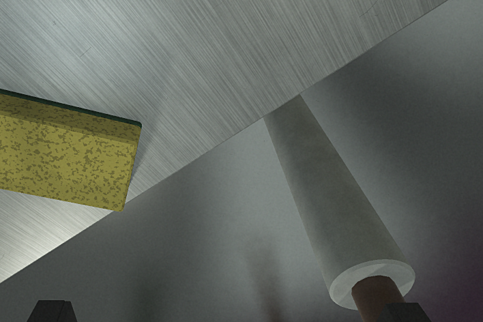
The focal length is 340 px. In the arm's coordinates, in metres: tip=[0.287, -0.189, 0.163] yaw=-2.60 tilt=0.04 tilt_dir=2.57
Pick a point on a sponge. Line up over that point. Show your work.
Sponge: pixel (55, 149)
Where the gripper would land: (206, 107)
Error right in the image ≈ -0.110 m
Error up in the image ≈ -0.017 m
Image right, in the arm's axes = (cos(yaw), sin(yaw)) = (cos(-2.60), sin(-2.60)) = (-0.857, -0.516)
Image up, in the arm's axes = (-sin(yaw), cos(yaw)) = (0.516, -0.857)
Move = error right × image right + error up × image up = -0.110 × (-0.857, -0.516) + (-0.017) × (0.516, -0.857) = (0.085, 0.071) m
Goal = tip + move = (0.287, -0.189) + (0.085, 0.071) = (0.372, -0.118) m
Length of the move = √(0.085² + 0.071²) = 0.111 m
Lined up already (within 0.02 m)? 0.111 ≥ 0.02, so no
